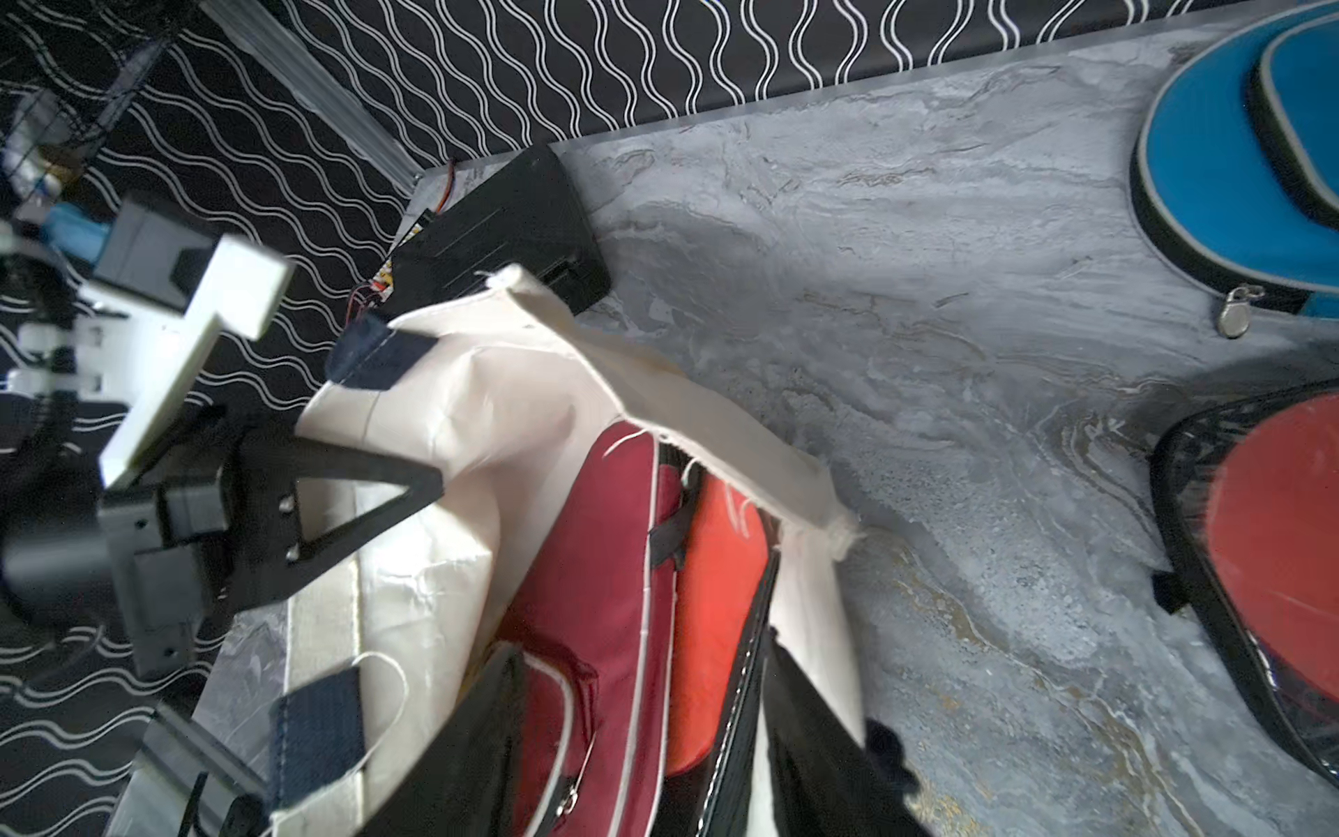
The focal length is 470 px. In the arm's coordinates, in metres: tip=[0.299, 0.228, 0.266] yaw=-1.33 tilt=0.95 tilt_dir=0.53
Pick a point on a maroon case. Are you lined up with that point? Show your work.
Maroon case: at (602, 581)
Where the gripper would land if lowered straight down: (800, 656)
Error right in the picture: about -0.105 m
Error up in the picture: about 0.039 m
Picture right, in the arm's axes = (cos(yaw), sin(yaw)) = (cos(-1.33), sin(-1.33)) = (0.238, -0.971)
Picture up, in the arm's axes = (-sin(yaw), cos(yaw)) = (0.971, 0.238)
Move = error right * picture right + error up * picture up = -0.105 * (0.238, -0.971) + 0.039 * (0.971, 0.238) = (0.013, 0.111) m
New position = tip + move = (0.299, 0.228) + (0.013, 0.111) = (0.312, 0.339) m
Length of the move = sqrt(0.013^2 + 0.111^2) = 0.112 m
Lined up (within 0.02 m)? 0.112 >= 0.02, so no
